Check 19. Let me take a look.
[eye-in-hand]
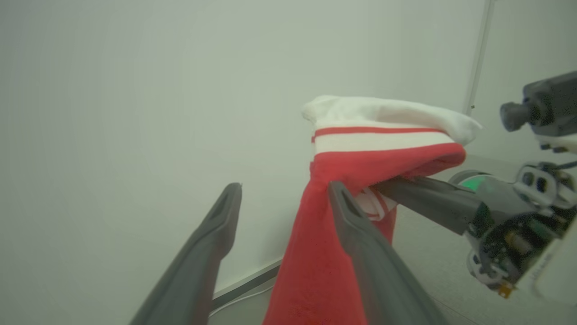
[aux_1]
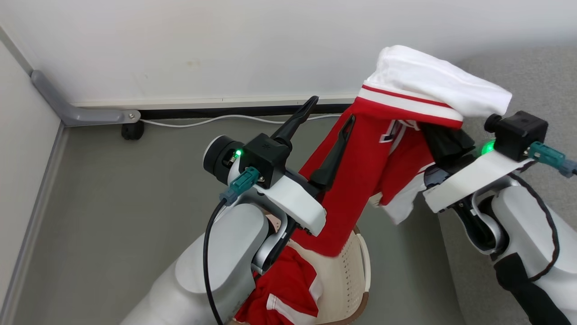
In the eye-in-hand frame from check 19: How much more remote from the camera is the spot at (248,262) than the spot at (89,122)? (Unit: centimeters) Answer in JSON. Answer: {"estimate_cm": 37.0}
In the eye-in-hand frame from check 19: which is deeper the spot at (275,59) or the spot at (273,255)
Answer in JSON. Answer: {"estimate": "spot at (273,255)"}
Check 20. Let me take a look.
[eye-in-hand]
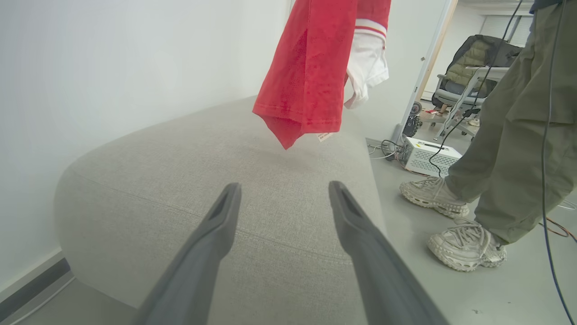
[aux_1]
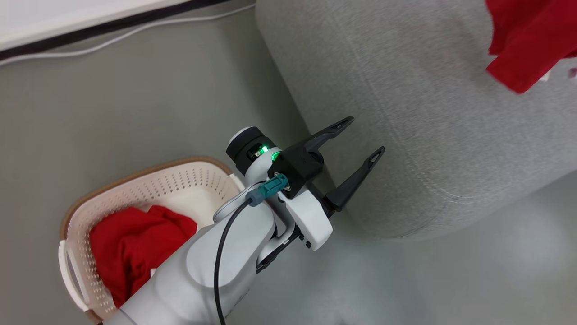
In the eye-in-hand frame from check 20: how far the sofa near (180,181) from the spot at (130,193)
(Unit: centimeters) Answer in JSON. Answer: {"estimate_cm": 7.0}
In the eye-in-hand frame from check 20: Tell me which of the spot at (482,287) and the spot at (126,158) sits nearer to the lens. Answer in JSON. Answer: {"estimate": "spot at (126,158)"}
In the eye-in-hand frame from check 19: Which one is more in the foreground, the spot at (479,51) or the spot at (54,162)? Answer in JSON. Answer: {"estimate": "spot at (54,162)"}
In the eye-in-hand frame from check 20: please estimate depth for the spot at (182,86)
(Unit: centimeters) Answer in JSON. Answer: {"estimate_cm": 72.5}
